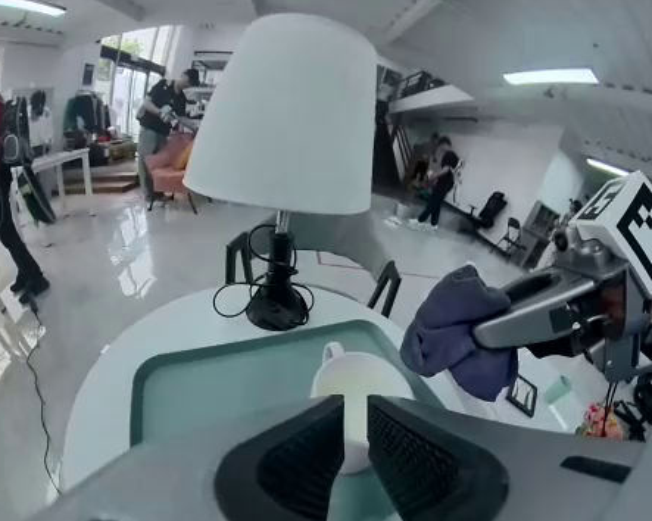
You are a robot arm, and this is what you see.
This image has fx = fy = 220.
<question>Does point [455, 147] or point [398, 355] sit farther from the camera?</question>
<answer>point [455, 147]</answer>
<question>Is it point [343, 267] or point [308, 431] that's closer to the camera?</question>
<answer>point [308, 431]</answer>
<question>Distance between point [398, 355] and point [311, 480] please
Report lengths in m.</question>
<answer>about 0.265 m</answer>
